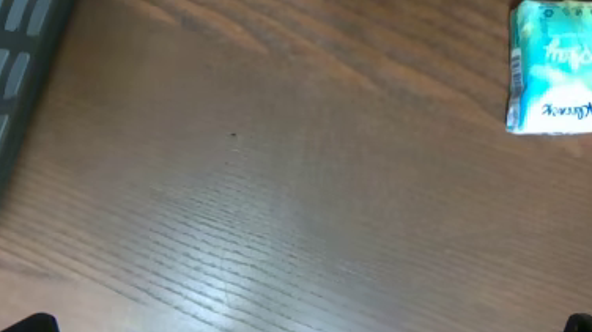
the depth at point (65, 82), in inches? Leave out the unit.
13.0

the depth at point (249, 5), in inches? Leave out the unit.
12.5

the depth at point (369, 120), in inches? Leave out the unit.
12.6

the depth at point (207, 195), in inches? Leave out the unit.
13.0

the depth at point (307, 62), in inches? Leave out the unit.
12.6

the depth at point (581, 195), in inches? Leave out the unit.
12.5

